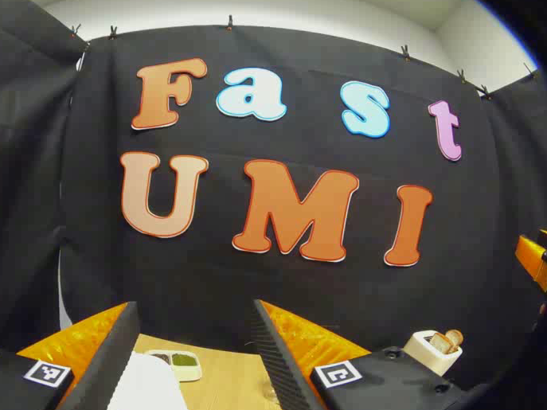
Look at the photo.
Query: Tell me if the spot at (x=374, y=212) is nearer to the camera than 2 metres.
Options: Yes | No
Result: Yes
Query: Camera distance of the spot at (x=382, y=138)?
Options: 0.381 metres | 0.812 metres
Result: 0.812 metres
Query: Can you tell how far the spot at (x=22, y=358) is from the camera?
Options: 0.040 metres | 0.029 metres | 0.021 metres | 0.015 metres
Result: 0.040 metres
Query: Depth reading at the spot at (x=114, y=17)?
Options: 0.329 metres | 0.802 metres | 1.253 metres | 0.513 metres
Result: 0.802 metres
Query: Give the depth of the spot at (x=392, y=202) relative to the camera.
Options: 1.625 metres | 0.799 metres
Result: 0.799 metres
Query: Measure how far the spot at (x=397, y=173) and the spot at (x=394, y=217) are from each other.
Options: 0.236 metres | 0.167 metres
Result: 0.167 metres
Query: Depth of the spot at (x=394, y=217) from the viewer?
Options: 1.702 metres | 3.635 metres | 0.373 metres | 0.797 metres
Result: 0.797 metres
